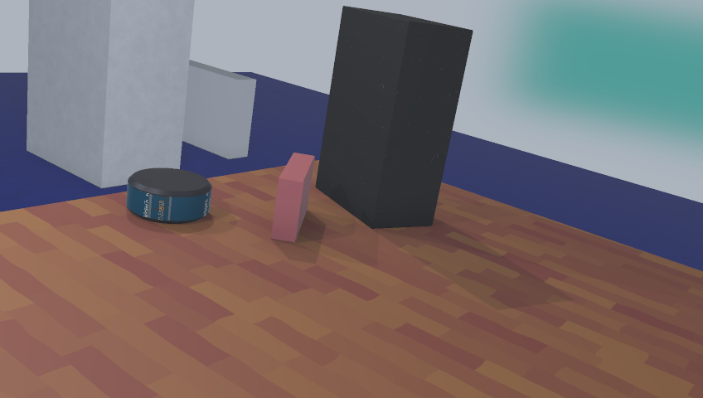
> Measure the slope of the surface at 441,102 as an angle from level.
90 degrees
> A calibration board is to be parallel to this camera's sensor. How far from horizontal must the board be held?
73 degrees
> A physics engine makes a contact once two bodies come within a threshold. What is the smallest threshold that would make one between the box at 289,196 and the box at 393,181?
2.0 in
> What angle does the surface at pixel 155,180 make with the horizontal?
0 degrees
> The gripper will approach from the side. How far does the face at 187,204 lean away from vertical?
0 degrees
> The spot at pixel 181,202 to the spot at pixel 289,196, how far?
4.3 in
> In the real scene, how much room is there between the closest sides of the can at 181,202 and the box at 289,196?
2.8 in
